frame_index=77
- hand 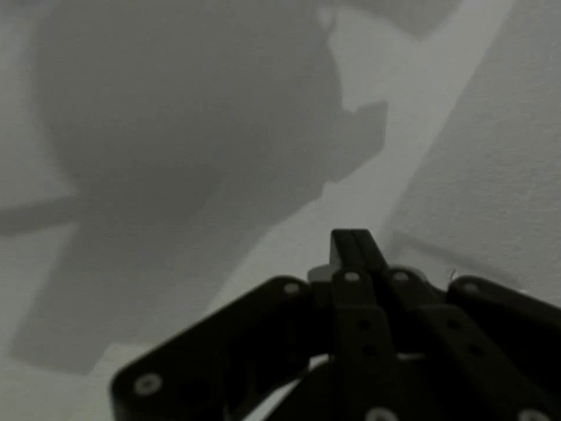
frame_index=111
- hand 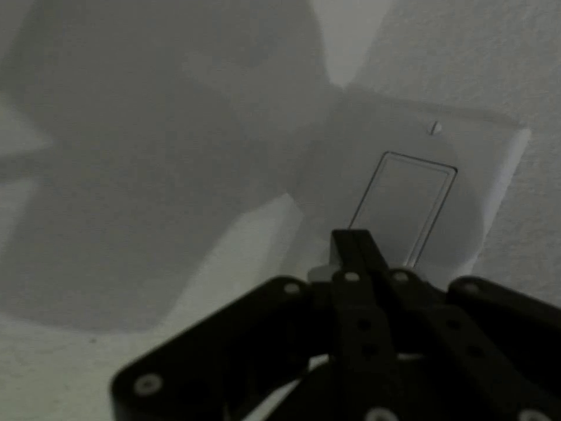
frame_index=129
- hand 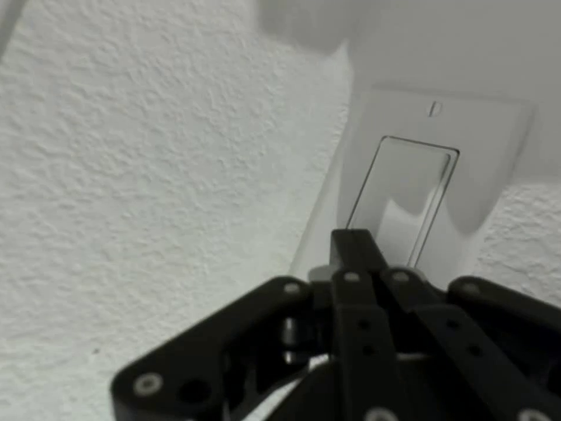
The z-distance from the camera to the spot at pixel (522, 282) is 158 millimetres.
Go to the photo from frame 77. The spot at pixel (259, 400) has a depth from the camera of 111 millimetres.
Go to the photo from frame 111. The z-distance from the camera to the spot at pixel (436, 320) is 99 millimetres.
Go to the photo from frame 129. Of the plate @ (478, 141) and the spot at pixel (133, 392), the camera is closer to the spot at pixel (133, 392).
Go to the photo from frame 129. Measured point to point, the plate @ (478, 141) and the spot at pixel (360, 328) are 112 millimetres apart.
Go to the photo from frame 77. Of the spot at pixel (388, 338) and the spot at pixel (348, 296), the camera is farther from the spot at pixel (348, 296).
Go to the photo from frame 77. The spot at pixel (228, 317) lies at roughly 106 millimetres from the camera.
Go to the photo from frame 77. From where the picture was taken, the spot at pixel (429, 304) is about 111 millimetres away.
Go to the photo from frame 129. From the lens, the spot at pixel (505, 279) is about 161 millimetres away.
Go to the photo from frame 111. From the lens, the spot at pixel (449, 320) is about 100 millimetres away.
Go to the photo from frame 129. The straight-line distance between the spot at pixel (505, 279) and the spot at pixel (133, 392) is 137 millimetres.
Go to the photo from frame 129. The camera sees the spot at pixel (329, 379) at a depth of 88 millimetres.
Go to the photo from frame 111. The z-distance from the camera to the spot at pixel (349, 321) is 98 millimetres.
